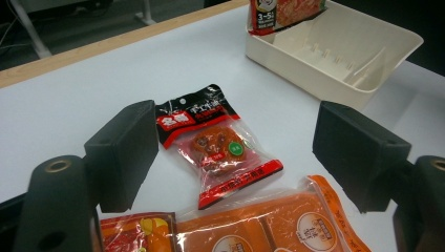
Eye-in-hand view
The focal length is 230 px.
**Question:** Which is at less depth: the small packet seen at 215,144 or the spot at 346,40?
**Answer:** the small packet seen at 215,144

**Question:** From this vantage point, how far off is the spot at 391,28? Give it in centimetres.
**Answer:** 34.6 cm

**Question:** How much distance lies between the small packet seen at 215,144 and the spot at 332,55, point to point? Give it in centimetres.
**Answer:** 30.9 cm

**Question:** Tell me if the spot at 213,209 is beyond 50 cm from the camera. (yes/no)
**Answer:** no

**Question:** What is the depth value of the spot at 197,194? Give it in centimetres.
**Answer:** 23.9 cm

**Question:** is the spot at 201,47 closer than 21 cm to the camera
(yes/no)
**Answer:** no

**Question:** Depth of the spot at 203,107 from the viewer? Give it in centimetres.
**Answer:** 31.4 cm

**Question:** How far off is the spot at 332,55 from whoever took this picture? Give it in centimetres.
**Answer:** 42.3 cm

